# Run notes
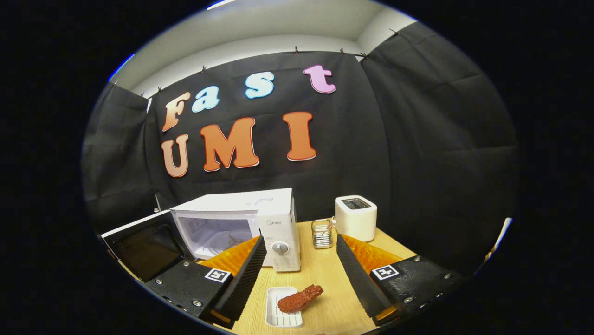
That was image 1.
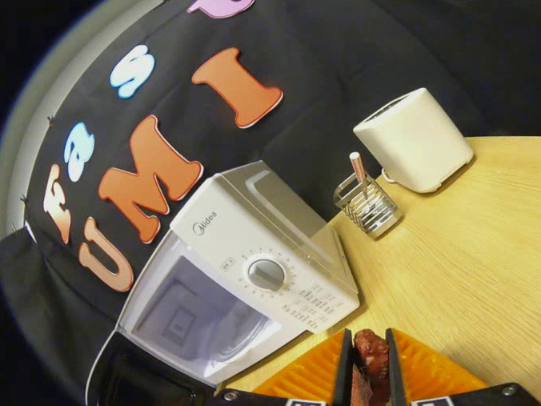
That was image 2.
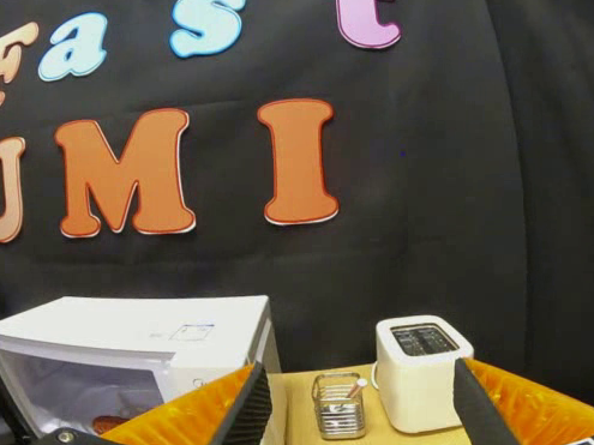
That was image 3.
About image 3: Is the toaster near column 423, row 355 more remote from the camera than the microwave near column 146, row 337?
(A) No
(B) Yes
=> B
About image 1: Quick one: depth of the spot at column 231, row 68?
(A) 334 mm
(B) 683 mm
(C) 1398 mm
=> B
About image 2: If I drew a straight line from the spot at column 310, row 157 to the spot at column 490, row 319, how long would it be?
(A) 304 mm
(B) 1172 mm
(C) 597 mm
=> C
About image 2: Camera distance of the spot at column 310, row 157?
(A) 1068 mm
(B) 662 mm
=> B
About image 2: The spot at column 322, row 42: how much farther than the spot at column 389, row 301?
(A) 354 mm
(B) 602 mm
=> A
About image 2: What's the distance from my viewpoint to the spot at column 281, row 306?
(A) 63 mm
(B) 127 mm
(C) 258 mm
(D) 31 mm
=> C
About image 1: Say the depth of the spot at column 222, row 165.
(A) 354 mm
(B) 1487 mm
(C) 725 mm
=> C
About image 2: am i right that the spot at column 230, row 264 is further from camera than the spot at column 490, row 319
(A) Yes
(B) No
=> A
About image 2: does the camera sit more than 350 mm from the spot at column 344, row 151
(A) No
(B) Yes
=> B
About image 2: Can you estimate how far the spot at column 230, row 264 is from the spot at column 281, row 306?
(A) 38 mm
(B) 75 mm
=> B
